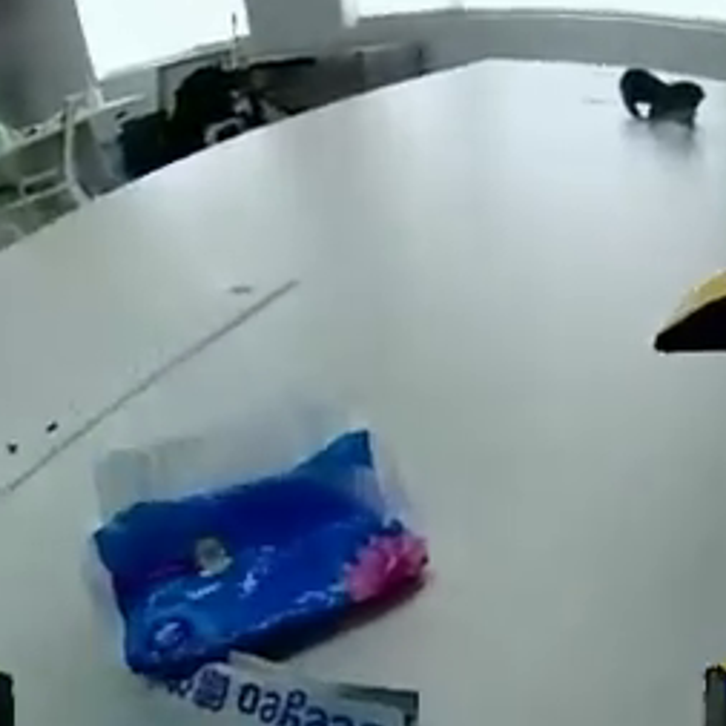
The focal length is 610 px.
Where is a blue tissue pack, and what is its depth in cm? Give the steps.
Pixel: (245, 563)
Edge pixels: (117, 608), (392, 515)
Apparent size = sqrt((392 - 117)**2 + (608 - 515)**2) = 290 px
Real size ~ 12.5 cm
Depth = focal length * real size / apparent size = 610 * 12.5 / 290 = 26.3 cm
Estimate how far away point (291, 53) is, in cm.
267.2
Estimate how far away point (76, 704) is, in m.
0.23
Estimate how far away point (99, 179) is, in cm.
254.7
